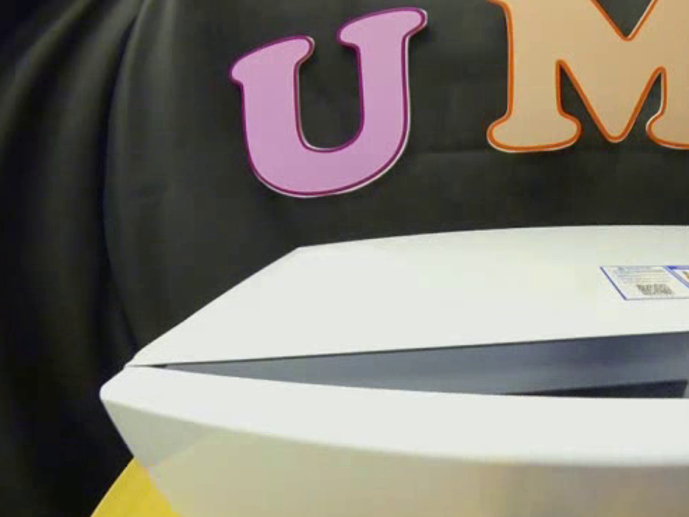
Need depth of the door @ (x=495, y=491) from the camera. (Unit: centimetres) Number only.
10.3
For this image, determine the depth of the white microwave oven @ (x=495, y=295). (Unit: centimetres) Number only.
20.8
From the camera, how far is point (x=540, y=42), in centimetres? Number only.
47.0
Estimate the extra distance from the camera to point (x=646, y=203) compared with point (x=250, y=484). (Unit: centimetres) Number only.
31.8
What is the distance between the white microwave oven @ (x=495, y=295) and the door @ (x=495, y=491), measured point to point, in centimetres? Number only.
12.3
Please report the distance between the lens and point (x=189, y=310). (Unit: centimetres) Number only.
74.7
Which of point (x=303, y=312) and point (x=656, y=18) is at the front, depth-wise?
point (x=303, y=312)
